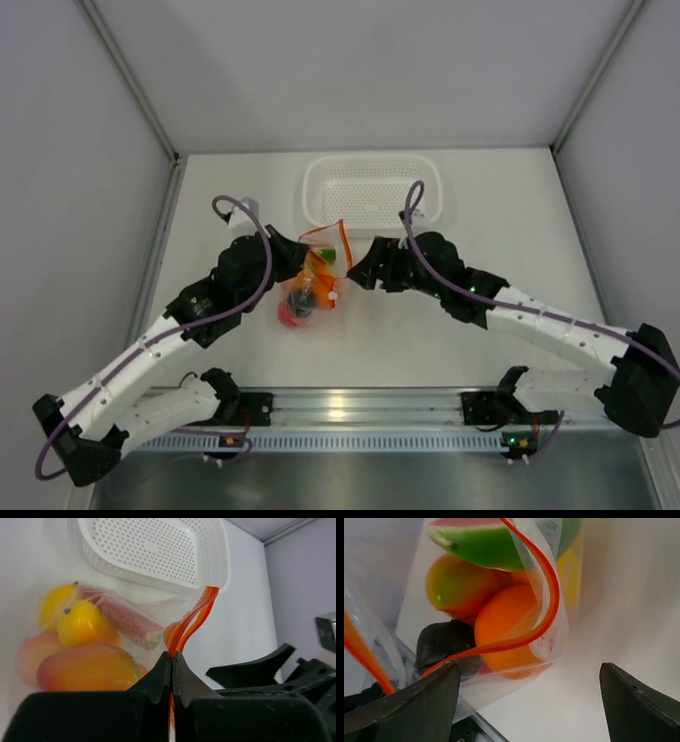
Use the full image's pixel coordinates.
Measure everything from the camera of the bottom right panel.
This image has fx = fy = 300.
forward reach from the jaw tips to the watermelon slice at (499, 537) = 3.0 inches
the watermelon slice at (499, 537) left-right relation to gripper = left
